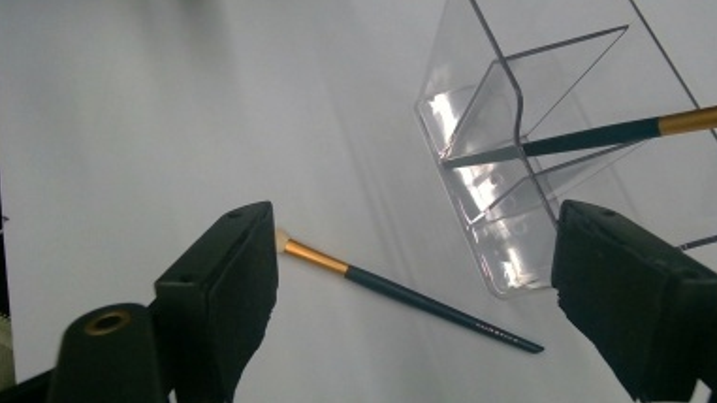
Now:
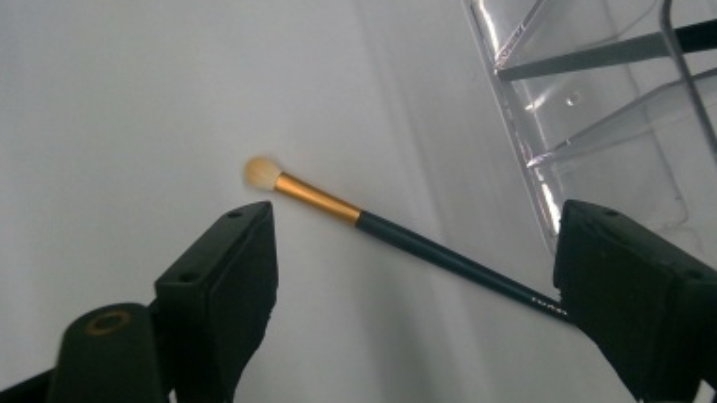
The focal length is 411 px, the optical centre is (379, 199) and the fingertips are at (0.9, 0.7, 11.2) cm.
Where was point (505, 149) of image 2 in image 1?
[450, 216]
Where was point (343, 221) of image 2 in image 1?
[335, 273]
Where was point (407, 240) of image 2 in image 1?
[384, 286]
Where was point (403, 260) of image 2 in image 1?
[382, 302]
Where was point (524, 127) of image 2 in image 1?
[463, 199]
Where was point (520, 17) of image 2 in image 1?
[454, 124]
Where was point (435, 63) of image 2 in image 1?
[397, 157]
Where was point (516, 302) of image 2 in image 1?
[466, 328]
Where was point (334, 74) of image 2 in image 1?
[324, 167]
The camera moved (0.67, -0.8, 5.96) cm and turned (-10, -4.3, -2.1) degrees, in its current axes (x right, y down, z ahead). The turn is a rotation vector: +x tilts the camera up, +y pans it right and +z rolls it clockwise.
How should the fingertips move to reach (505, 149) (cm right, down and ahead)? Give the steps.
Match in image 1: (450, 216)
Lens distortion: small
Corrected for the turn = (450, 216) rotated by (10, 4.3, 2.1) degrees = (484, 147)
Disparity in x = 484 − 505 = -21 px
Pixels from centre = 484 − 379 = 105 px
Depth = (focal length × move right − pixels from centre × move ahead) ÷ disparity = (411 × 0.67 − 105 × 5.96) ÷ (-21) = (275.37 − 625.8) ÷ (-21) = -350.43 ÷ (-21) = 16.7 cm
Right of the camera = (x − centre x) × depth ÷ focal length = (505 − 379) × 16.7 ÷ 411 = 5.1 cm
Down from the camera = (y − centre y) × depth ÷ focal length = (149 − 199) × 16.7 ÷ 411 = -2.0 cm
From the fingertips = (right, down, depth) − fingertips = (5.1, -2.0, 16.7) − (0.9, 0.7, 11.2) = (4.2, -2.7, 5.5) cm
If I closed now, would that point be between the fingertips? no
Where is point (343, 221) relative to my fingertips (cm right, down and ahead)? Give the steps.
Match in image 1: (335, 273)
Lens distortion: small
Corrected for the turn = (335, 273) rotated by (10, 4.3, 2.1) degrees = (365, 199)
Disparity in x = 365 − 343 = 22 px
Pixels from centre = 365 − 379 = -14 px
Depth = (focal length × move right − pixels from centre × move ahead) ÷ disparity = (411 × 0.67 − (-14) × 5.96) ÷ 22 = (275.37 − (-83.44)) ÷ 22 = 358.81 ÷ 22 = 16.3 cm
Right of the camera = (x − centre x) × depth ÷ focal length = (343 − 379) × 16.3 ÷ 411 = -1.4 cm
Down from the camera = (y − centre y) × depth ÷ focal length = (221 − 199) × 16.3 ÷ 411 = 0.9 cm
From the fingertips = (right, down, depth) − fingertips = (-1.4, 0.9, 16.3) − (0.9, 0.7, 11.2) = (-2.3, 0.2, 5.1) cm
If I closed now, would that point be between the fingertips? no
